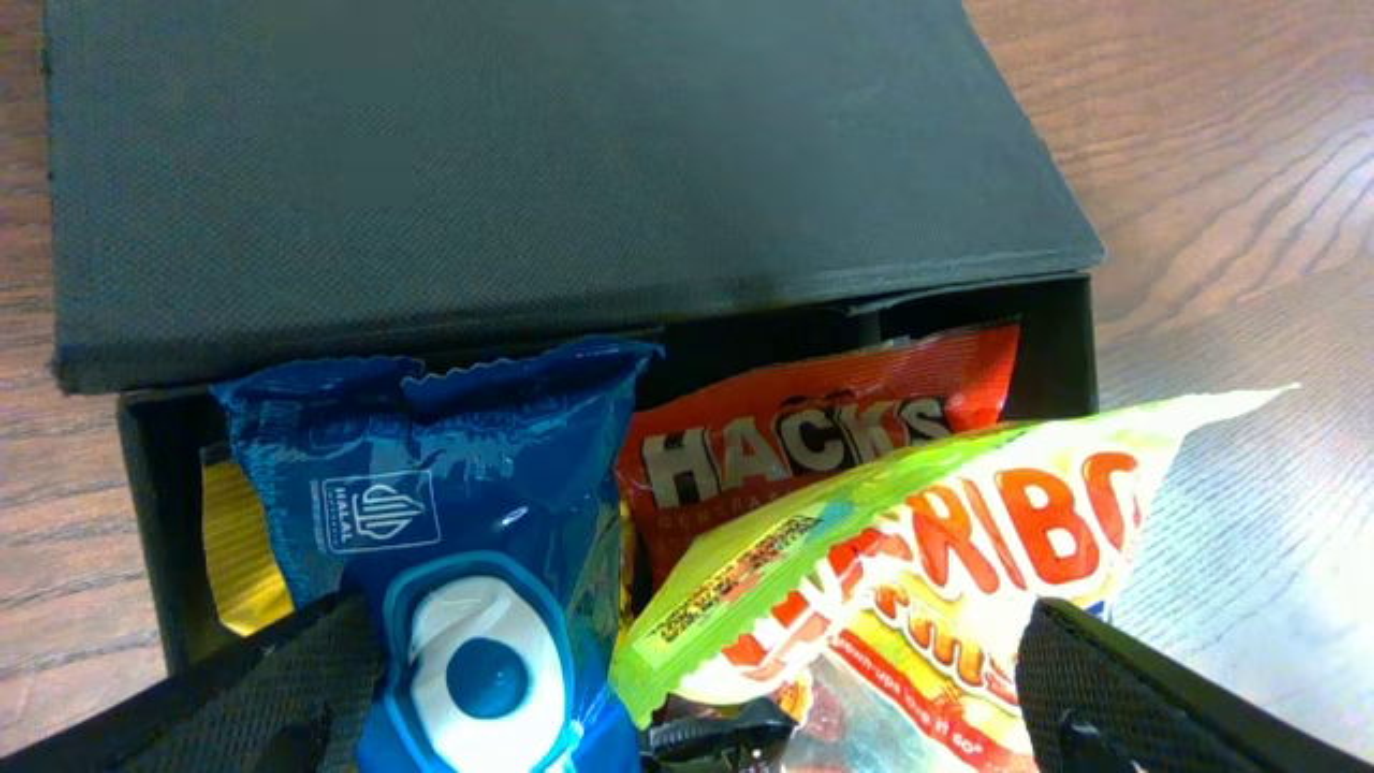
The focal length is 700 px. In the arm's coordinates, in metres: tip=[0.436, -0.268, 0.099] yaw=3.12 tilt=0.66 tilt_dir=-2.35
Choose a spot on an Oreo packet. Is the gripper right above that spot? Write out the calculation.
Oreo packet: pixel (464, 580)
Spot straight below the gripper: (649, 610)
Gap right in the picture ≈ -0.028 m
Gap up in the picture ≈ 0.008 m
Picture right, in the arm's axes = (cos(yaw), sin(yaw)) = (cos(3.12), sin(3.12)) = (-1.000, 0.022)
Picture up, in the arm's axes = (-sin(yaw), cos(yaw)) = (-0.022, -1.000)
Move = gap right × picture right + gap up × picture up = -0.028 × (-1.000, 0.022) + 0.008 × (-0.022, -1.000) = (0.028, -0.009) m
New position = tip + move = (0.436, -0.268) + (0.028, -0.009) = (0.464, -0.277) m
Distance to move = √(0.028² + (-0.009)²) = 0.029 m
Lined up (within 0.02 m)? 0.029 ≥ 0.02, so no
